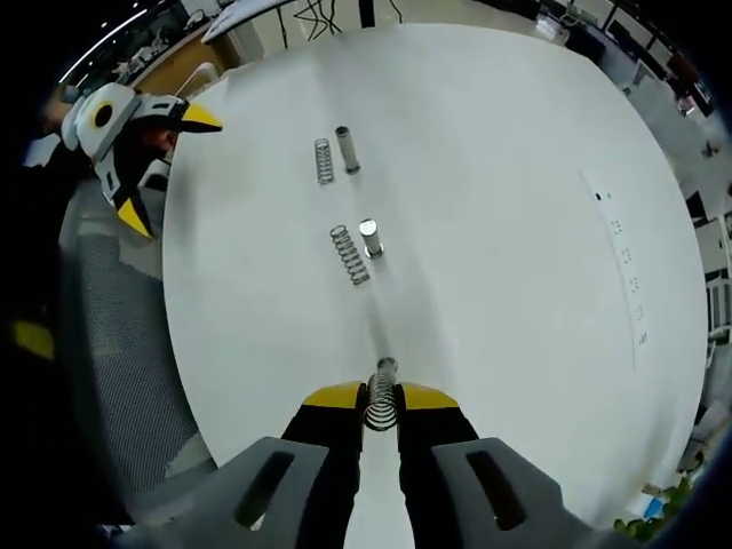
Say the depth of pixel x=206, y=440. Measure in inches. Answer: 7.5 in
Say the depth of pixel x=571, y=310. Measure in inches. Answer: 7.5 in
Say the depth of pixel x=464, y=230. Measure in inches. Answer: 8.2 in
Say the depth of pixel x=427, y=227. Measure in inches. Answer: 8.3 in
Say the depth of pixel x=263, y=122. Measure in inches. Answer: 9.7 in
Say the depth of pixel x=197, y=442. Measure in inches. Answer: 7.6 in
